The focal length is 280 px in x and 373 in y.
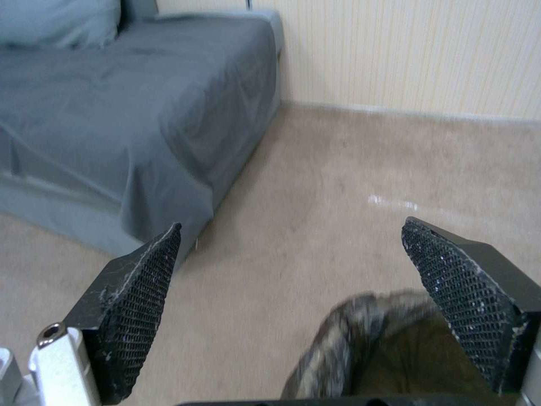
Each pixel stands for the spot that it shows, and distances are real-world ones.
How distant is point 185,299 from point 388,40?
874mm

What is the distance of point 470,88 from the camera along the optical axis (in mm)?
912

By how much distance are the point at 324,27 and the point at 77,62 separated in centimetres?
77.5

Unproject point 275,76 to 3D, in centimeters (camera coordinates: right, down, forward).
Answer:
(2.6, -34.8, 98.9)

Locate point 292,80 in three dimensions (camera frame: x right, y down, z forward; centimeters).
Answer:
(9.6, -38.1, 112.0)

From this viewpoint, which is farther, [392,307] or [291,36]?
[291,36]

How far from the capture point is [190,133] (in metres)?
0.567

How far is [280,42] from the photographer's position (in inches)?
39.32

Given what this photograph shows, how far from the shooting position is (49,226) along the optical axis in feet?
2.674

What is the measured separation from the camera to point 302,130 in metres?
1.017

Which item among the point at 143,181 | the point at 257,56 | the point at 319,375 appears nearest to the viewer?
the point at 319,375

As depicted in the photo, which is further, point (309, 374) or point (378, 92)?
point (378, 92)

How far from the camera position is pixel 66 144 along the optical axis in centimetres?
49.4

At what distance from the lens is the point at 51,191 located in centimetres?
61.7

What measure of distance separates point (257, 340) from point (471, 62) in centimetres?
91.7

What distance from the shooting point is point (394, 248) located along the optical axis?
2.169 ft

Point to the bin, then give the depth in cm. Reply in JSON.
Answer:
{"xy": [360, 349], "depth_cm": 25.9}

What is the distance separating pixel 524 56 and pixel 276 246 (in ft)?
2.835
